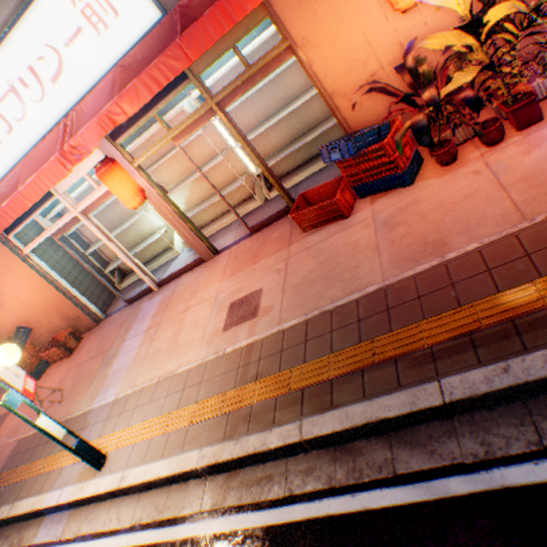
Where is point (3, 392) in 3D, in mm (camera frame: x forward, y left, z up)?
(11495, 7516, -3296)

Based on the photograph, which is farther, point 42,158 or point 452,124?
point 42,158

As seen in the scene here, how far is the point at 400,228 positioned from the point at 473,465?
120 inches

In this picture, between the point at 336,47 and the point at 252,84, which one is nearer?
the point at 336,47

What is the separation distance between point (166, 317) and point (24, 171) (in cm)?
368

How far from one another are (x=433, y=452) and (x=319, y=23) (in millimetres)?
5501

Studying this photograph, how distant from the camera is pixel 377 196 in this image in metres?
6.61

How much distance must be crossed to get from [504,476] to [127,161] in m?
7.15

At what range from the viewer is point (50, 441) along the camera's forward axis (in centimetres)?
753

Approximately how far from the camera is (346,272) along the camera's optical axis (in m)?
5.70

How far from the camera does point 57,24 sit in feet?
21.2

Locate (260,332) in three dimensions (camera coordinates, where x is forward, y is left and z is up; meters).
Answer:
(5.94, 0.20, -0.79)

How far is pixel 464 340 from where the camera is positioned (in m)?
3.95

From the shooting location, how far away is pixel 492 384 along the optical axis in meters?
3.52

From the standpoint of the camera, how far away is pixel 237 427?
487 cm

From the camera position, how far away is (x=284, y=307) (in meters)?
6.00

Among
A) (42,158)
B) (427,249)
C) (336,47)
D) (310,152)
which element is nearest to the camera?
(427,249)

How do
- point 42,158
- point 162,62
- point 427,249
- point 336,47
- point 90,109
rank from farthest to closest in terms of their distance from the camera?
1. point 42,158
2. point 90,109
3. point 336,47
4. point 162,62
5. point 427,249

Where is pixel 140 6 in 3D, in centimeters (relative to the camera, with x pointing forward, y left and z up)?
(620, 201, 404)

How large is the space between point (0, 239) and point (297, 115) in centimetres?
700

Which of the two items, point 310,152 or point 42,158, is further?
point 310,152

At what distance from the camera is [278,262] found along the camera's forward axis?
7.06 m

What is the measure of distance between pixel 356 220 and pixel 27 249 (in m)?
7.40
